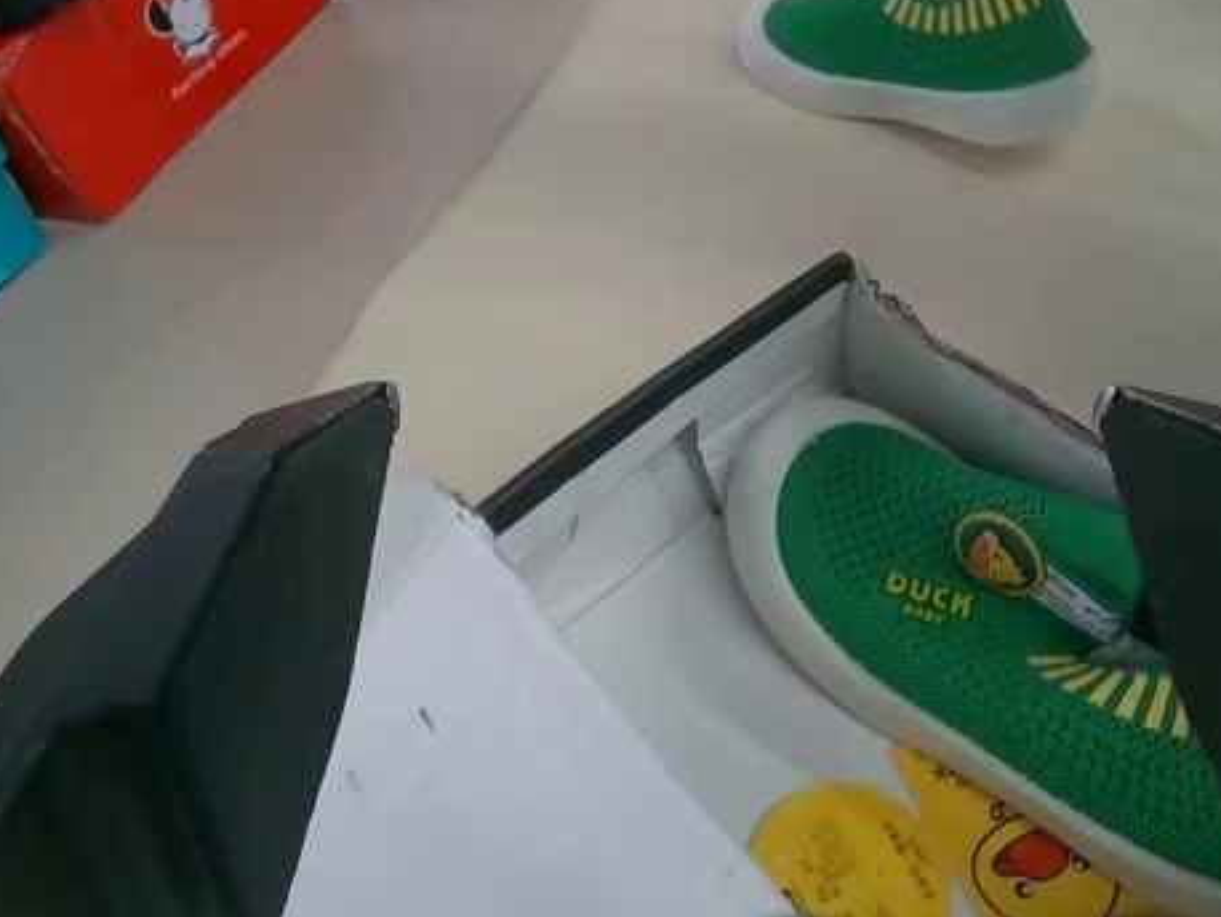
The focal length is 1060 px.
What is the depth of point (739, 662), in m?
0.270
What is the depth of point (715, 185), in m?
0.403
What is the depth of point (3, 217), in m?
0.404
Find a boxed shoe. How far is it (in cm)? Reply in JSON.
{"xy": [97, 91], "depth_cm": 41.9}
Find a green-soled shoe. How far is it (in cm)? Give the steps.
Position in the image: (987, 59)
Edges: (794, 106), (1067, 6)
Size in the image = √((1067 - 794)² + (106 - 6)²) = 291 px
Real size ≈ 11.0 cm
Depth = focal length · real size / size in the image = 1060 · 11.0 / 291 = 40.1 cm
